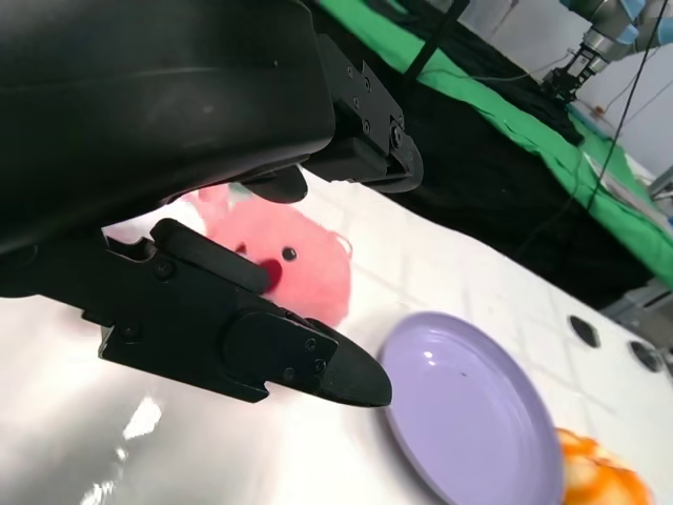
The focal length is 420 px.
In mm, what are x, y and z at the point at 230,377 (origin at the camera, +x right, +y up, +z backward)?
(-26, -29, -95)

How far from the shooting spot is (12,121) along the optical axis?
47 mm

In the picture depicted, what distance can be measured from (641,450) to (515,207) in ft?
1.715

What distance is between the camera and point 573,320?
0.655 metres

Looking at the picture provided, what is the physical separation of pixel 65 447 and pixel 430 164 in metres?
0.813

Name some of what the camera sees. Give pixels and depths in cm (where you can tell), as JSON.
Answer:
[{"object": "doll", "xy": [284, 258]}, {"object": "plate", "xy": [472, 422], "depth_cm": 39.6}]

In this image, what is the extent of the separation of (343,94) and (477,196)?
0.857 m

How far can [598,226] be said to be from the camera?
0.902m

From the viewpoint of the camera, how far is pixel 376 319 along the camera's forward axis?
1.404 feet

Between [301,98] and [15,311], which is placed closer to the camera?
[301,98]

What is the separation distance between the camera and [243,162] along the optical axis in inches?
2.82

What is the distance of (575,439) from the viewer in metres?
0.433

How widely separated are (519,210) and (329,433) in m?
0.749

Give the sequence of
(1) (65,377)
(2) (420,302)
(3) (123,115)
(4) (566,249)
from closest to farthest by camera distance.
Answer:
(3) (123,115) < (1) (65,377) < (2) (420,302) < (4) (566,249)

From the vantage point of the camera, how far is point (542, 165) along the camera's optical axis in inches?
34.26

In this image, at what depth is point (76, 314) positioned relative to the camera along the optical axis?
27.6cm

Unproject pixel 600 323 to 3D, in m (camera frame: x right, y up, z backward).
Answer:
(0.439, -0.120, -0.701)

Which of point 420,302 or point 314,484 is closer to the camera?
point 314,484
